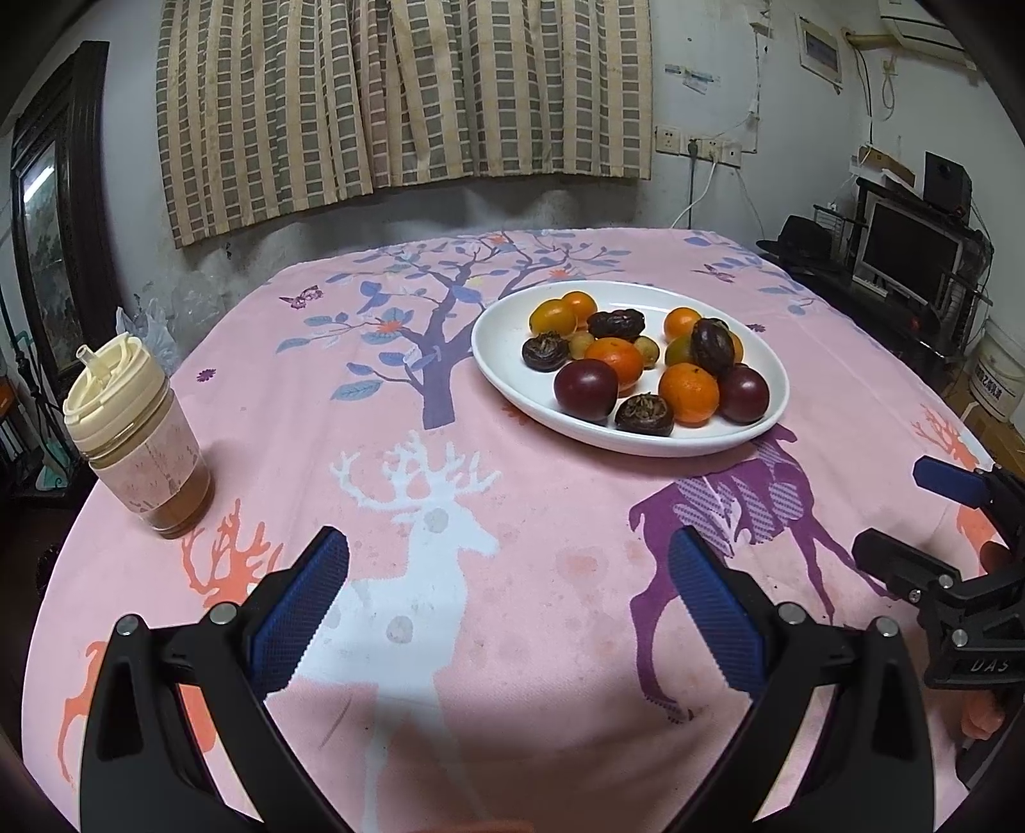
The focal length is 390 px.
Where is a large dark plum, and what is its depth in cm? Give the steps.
Pixel: (585, 386)
Edge pixels: (554, 390), (617, 390)
Apparent size = 617 - 554 = 63 px
Actual size ≈ 3.9 cm
Depth = focal length * actual size / apparent size = 390 * 3.9 / 63 = 24.1 cm
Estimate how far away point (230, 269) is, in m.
0.970
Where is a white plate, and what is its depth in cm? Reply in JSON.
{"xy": [500, 330], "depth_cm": 33.2}
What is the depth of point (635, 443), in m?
0.201
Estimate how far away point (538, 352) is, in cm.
29.9
